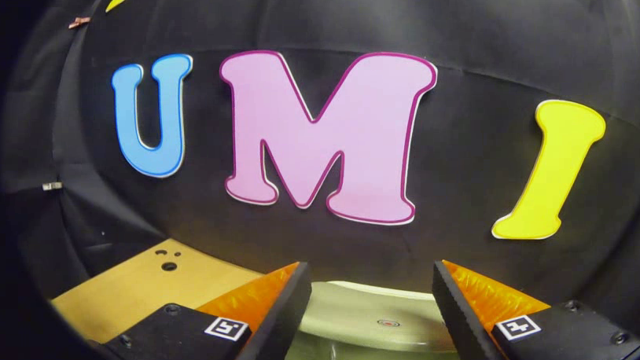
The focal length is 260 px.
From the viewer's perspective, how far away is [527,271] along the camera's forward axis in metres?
0.375

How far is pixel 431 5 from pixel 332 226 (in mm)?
440

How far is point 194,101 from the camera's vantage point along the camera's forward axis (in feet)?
1.367

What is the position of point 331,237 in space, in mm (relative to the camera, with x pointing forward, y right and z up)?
(457, 18, -121)

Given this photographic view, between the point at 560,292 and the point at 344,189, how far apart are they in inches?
26.08

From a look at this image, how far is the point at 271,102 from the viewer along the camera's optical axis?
369 mm

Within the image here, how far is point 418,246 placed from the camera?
0.412 meters

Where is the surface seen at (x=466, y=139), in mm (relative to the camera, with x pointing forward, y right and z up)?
(307, 204, 63)

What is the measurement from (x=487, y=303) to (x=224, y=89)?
0.457m

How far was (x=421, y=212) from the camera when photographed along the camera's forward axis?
0.377 meters

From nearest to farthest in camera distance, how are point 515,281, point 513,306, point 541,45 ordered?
1. point 513,306
2. point 541,45
3. point 515,281

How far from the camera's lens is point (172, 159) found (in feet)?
1.582

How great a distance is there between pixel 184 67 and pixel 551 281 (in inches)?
38.26

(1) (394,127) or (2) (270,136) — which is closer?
(1) (394,127)

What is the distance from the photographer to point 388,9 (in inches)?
10.70

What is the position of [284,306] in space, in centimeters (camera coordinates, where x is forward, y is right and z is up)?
(10.2, -1.9, -6.6)

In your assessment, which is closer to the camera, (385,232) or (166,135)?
(385,232)

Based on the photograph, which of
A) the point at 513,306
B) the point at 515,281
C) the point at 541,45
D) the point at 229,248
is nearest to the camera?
the point at 513,306

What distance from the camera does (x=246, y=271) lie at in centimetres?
66.7

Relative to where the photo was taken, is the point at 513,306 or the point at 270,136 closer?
the point at 513,306

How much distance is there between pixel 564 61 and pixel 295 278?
18.14 inches

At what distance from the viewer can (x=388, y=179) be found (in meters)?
0.362

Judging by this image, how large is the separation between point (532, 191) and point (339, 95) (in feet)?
1.156
